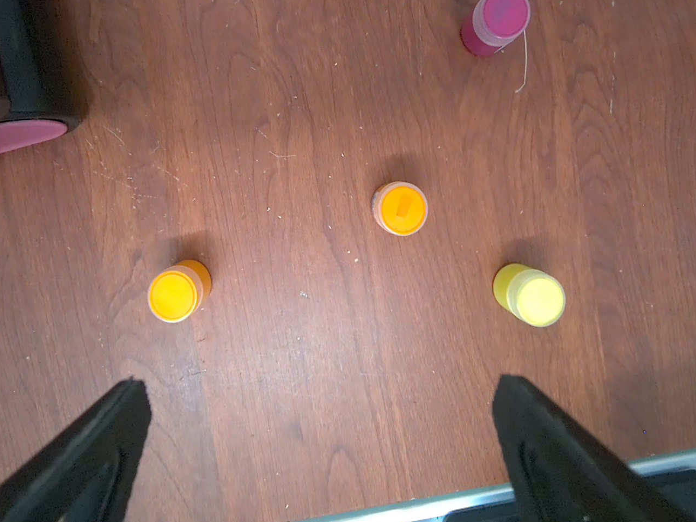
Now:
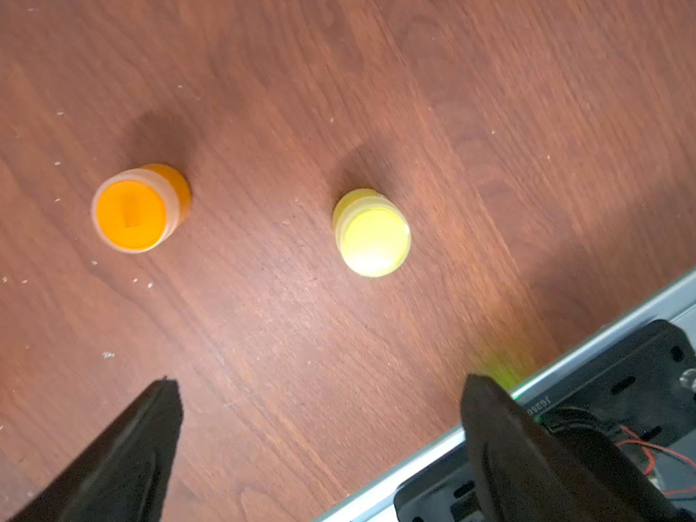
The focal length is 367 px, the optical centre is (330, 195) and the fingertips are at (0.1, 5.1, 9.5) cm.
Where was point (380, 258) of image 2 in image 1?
[541, 313]
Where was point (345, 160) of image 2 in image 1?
[519, 241]
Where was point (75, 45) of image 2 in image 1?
[390, 95]
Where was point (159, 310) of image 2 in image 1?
[352, 280]
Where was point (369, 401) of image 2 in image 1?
[462, 425]
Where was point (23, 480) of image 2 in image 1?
[192, 357]
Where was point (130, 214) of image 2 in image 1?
[402, 208]
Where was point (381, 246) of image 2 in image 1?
[545, 305]
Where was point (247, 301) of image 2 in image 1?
[413, 304]
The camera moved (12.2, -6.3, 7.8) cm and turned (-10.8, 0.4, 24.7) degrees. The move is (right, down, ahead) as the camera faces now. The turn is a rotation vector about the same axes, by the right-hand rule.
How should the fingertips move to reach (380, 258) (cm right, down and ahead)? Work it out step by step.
Match in image 1: (541, 313)
Lens distortion: small
Without the rotation = (541, 313) rotated by (10.8, -0.4, -24.7) degrees = (549, 147)
Shift in x = 549 - 380 = 169 px
Pixels from centre = 549 - 330 = 219 px
Depth = (focal length * move right - pixels from centre * move ahead) / shift = (367 * 12.2 - 219 * 7.8) / 169 = (4477.4 - 1708.2) / 169 = 2769.2 / 169 = 16.4 cm
Right of the camera ≈ 2.2 cm
Down from the camera ≈ 2.6 cm
From the fingertips = (right, down, depth) - fingertips = (2.2, 2.6, 16.4) - (0.1, 5.1, 9.5) = (2.1, -2.5, 6.9) cm
If I closed now, would that point be between the fingertips? no
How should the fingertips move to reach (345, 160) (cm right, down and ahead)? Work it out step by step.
Match in image 1: (519, 241)
Lens distortion: small
Without the rotation = (519, 241) rotated by (10.8, -0.4, -24.7) degrees = (506, 90)
Shift in x = 506 - 345 = 161 px
Pixels from centre = 506 - 330 = 176 px
Depth = (focal length * move right - pixels from centre * move ahead) / shift = (367 * 12.2 - 176 * 7.8) / 161 = (4477.4 - 1372.8) / 161 = 3104.6 / 161 = 19.3 cm
Right of the camera = (x - centre x) * depth / focal length = (345 - 330) * 19.3 / 367 = 0.8 cm
Down from the camera = (y - centre y) * depth / focal length = (160 - 195) * 19.3 / 367 = -1.8 cm
From the fingertips = (right, down, depth) - fingertips = (0.8, -1.8, 19.3) - (0.1, 5.1, 9.5) = (0.7, -6.9, 9.8) cm
If I closed now, would that point be between the fingertips? no
